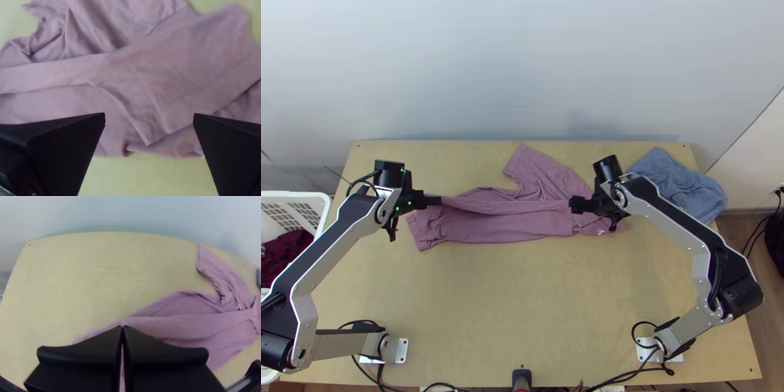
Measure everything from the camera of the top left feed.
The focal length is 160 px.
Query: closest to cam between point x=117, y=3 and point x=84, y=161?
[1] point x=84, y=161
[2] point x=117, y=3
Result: [1] point x=84, y=161
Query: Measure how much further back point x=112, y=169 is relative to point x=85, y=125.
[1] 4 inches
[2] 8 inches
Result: [1] 4 inches
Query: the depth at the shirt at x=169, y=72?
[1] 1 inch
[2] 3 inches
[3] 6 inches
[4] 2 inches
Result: [3] 6 inches
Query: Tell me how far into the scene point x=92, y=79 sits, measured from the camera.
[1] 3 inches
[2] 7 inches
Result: [2] 7 inches
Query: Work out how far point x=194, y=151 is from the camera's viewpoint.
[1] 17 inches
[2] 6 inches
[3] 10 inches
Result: [2] 6 inches
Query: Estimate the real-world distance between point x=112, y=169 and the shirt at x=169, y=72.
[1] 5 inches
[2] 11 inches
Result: [1] 5 inches
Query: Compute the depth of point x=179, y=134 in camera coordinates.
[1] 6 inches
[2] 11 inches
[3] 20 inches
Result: [1] 6 inches
